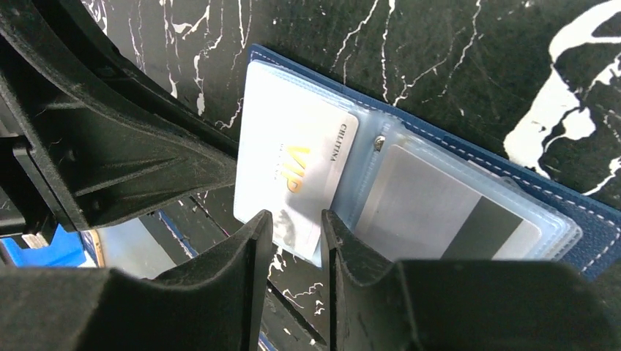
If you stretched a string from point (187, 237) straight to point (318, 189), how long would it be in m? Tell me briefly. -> About 0.212m, straight-line.
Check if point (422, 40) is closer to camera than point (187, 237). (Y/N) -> Y
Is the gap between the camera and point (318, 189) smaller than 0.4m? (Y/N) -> Y
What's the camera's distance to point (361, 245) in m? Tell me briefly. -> 0.097m or so.
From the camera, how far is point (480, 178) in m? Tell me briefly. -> Looks like 0.099m.
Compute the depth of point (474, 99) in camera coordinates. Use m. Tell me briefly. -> Depth: 0.102m.
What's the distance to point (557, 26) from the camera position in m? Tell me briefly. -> The depth is 0.083m.
